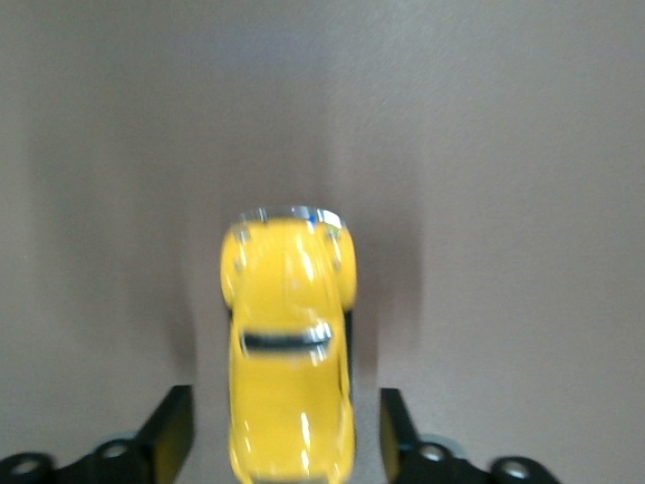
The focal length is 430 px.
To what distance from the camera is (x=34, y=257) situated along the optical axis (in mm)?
155

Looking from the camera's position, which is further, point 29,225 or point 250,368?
point 29,225

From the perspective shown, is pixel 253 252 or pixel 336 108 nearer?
pixel 253 252

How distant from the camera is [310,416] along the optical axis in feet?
0.421

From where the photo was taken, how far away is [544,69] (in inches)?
6.06

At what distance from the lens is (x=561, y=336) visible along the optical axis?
0.162 metres

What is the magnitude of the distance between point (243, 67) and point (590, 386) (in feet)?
0.575

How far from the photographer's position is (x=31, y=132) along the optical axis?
152mm

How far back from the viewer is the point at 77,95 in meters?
0.152

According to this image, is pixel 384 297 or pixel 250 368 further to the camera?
pixel 384 297

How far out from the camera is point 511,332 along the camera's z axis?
161 mm

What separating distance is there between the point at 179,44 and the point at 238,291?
90 mm

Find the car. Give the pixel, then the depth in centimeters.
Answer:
[289,370], 12.7 centimeters

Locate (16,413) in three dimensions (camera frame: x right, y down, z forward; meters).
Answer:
(-0.116, 0.065, 0.160)

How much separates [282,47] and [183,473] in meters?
0.163

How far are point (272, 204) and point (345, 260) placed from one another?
0.037m

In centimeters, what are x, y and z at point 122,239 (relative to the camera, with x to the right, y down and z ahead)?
(-7.3, -0.1, 15.6)

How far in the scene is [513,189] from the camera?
0.157 meters
